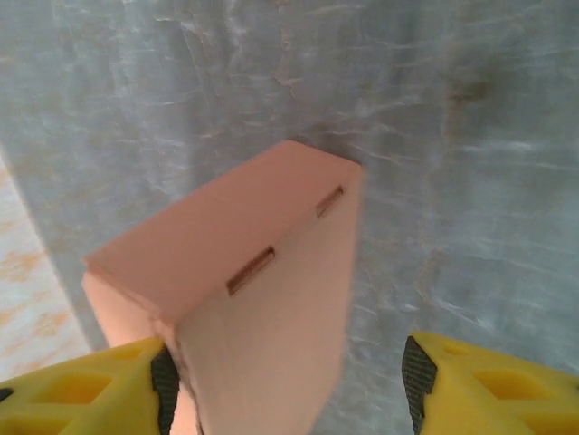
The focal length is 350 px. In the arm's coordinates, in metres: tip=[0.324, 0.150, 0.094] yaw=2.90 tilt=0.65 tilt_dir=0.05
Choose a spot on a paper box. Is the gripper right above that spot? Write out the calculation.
Paper box: at (238, 274)
Going straight down, the gripper lands at: (408, 208)
Gap right in the image ≈ -0.021 m
Gap up in the image ≈ 0.013 m, after correcting for the viewing angle (in raw pixels, the point is below the landing spot)
Image right, in the arm's axes = (cos(yaw), sin(yaw)) = (cos(2.90), sin(2.90)) = (-0.971, 0.239)
Image up, in the arm's axes = (-sin(yaw), cos(yaw)) = (-0.239, -0.971)
Move = gap right * image right + gap up * image up = -0.021 * (-0.971, 0.239) + 0.013 * (-0.239, -0.971) = (0.017, -0.018) m
Target = tip + move = (0.324, 0.150) + (0.017, -0.018) = (0.341, 0.132) m
Distance to move = sqrt(0.017^2 + (-0.018)^2) = 0.025 m
Lined up (within 0.02 m)? 0.025 >= 0.02, so no
